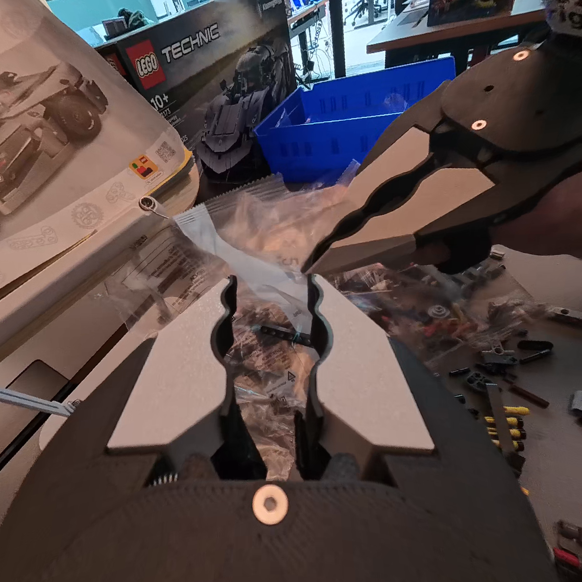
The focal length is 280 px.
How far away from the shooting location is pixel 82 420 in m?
0.062

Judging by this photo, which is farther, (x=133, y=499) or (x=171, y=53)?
(x=171, y=53)

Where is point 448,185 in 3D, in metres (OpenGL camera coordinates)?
(0.078, 0.052, -0.153)

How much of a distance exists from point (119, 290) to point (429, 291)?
39.8 centimetres

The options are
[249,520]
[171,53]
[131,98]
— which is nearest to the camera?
[249,520]

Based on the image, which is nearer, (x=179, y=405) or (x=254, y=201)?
(x=179, y=405)

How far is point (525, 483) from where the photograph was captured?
0.196 meters

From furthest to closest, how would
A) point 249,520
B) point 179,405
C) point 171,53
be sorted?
1. point 171,53
2. point 179,405
3. point 249,520

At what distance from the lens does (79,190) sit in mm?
200

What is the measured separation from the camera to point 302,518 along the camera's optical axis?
0.045 meters

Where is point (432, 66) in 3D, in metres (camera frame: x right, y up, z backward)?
(0.235, 0.376, -0.523)

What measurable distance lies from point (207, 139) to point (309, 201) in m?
0.369

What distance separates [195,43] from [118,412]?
1.665 feet

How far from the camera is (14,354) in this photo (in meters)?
0.397

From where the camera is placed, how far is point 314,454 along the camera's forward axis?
0.221m

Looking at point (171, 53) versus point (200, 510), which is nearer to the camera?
point (200, 510)

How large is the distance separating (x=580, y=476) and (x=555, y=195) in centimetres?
18.3

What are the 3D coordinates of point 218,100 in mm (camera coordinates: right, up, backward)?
(-117, 295, -456)

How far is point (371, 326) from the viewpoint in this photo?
0.326ft

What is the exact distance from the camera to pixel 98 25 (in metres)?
4.446

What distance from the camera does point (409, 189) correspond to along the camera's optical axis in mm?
177

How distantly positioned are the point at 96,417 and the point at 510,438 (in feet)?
0.849

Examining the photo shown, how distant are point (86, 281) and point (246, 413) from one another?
176 mm
